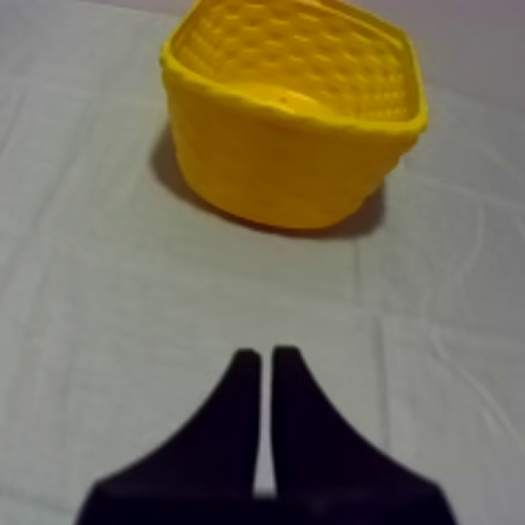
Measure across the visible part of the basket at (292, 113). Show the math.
Actual span ≈ 16.6 cm
Edges: (169, 115), (427, 115)
Span in pixels = 427 - 169 = 258 px
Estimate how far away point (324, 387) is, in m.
0.30
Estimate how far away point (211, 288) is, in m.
0.33
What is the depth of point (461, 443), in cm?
29.8
